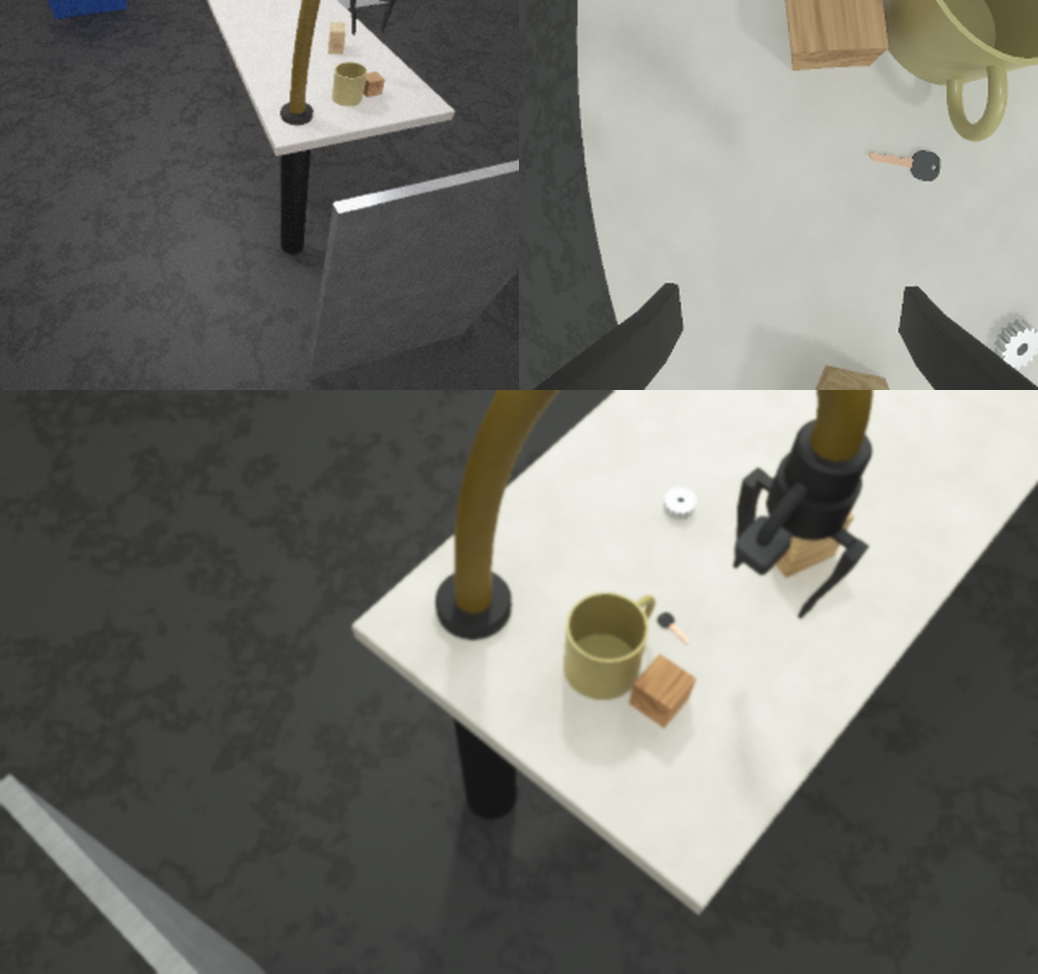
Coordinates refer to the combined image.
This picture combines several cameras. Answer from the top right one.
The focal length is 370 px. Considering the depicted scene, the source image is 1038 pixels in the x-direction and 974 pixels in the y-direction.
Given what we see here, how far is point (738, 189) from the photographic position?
0.23 meters

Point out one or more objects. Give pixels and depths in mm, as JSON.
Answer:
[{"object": "cube", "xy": [833, 16], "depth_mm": 170}, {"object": "key", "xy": [916, 165], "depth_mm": 223}, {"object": "gear", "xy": [1012, 338], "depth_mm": 225}]

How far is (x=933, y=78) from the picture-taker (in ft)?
0.67

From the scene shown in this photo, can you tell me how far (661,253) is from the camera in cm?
24.2

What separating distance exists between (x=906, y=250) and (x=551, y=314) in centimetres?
109.1

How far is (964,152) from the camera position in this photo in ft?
0.73

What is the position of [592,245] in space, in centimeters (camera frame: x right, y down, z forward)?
(-49.8, 12.3, 89.0)

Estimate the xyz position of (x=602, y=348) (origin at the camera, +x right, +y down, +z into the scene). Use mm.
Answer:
(-45, 37, 81)

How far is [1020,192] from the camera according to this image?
226 millimetres

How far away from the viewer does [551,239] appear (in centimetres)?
89.3

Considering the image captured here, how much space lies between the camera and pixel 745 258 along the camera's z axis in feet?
0.79

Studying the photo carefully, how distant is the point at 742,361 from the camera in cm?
25.2
